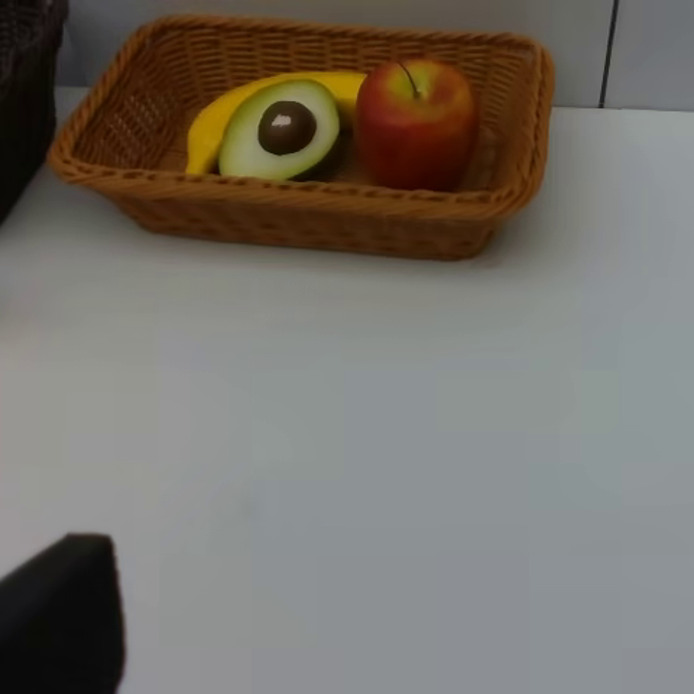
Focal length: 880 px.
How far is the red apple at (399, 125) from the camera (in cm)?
55.1
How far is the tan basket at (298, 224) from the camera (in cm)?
54.0
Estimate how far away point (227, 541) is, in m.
0.427
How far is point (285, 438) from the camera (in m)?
0.469
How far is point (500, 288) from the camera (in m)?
0.549
